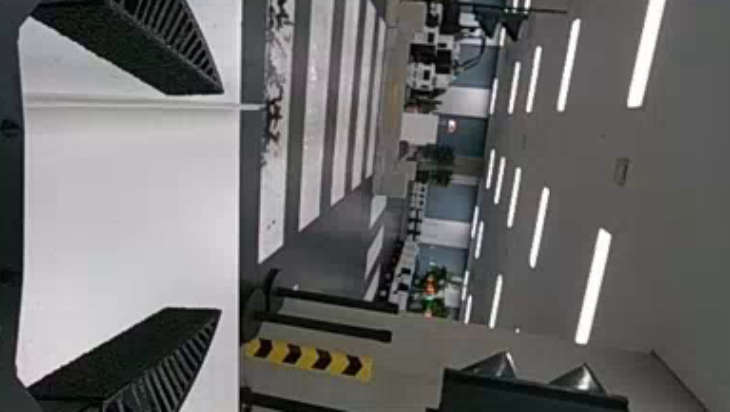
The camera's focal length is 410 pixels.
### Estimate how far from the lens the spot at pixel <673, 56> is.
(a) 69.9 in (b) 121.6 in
(b)

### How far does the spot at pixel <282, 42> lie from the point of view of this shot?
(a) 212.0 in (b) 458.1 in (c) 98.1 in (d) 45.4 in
(c)

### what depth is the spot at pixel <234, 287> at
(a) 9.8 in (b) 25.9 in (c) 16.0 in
(b)

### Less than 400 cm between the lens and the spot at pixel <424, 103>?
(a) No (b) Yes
(a)

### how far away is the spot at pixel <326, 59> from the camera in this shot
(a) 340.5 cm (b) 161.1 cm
(a)

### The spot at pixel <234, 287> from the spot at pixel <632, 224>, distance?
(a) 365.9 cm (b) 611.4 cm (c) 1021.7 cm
(a)

